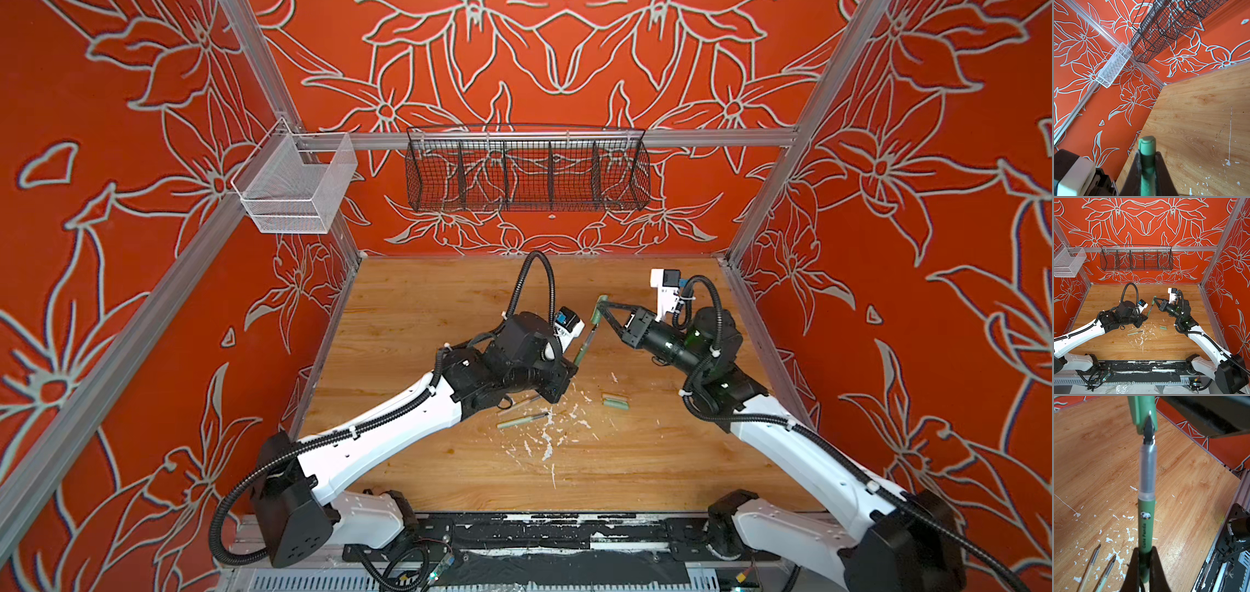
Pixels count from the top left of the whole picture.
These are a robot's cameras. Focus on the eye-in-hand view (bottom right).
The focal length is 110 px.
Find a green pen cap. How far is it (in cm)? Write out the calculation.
Location: (1142, 411)
Edges: (1131, 415), (1156, 412)
Apparent span = sqrt((1156 - 1131)^2 + (415 - 412)^2) = 25 px
True span ≈ 1.3 cm
Distance = focal length * true span / apparent span = 110 * 1.3 / 25 = 5.7 cm
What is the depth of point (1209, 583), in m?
0.304
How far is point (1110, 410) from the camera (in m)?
0.490
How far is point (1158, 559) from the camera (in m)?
0.077
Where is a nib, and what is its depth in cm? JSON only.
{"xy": [1148, 428], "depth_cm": 5.9}
